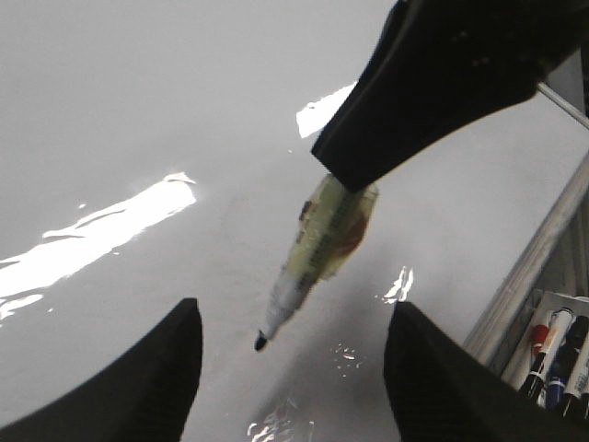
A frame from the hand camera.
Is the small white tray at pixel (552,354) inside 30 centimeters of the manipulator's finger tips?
no

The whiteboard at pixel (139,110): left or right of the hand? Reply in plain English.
Pretty sure it's left.

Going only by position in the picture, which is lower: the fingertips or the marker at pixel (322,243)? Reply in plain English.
The fingertips are lower in the picture.

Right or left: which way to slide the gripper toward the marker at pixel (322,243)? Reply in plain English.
Right, that's it.

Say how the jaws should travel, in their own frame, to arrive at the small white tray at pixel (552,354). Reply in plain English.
It's 26 centimeters right, 23 centimeters down and 28 centimeters forward.

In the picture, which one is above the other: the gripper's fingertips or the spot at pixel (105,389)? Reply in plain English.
The gripper's fingertips appear above the spot at pixel (105,389) in the picture.

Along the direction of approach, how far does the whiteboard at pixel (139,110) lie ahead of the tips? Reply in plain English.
The whiteboard at pixel (139,110) is 20 centimeters ahead.

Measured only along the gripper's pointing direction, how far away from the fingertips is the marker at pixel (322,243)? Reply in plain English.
Close to 7 centimeters.

